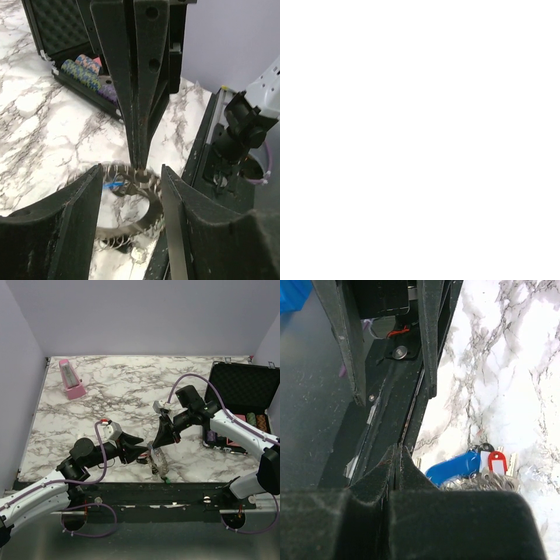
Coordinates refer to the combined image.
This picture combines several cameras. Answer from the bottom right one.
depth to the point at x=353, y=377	126mm
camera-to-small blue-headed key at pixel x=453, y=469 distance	305mm
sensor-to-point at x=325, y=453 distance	404mm
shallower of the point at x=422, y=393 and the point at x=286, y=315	the point at x=422, y=393
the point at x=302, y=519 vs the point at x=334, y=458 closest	the point at x=302, y=519
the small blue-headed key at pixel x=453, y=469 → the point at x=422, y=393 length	144mm
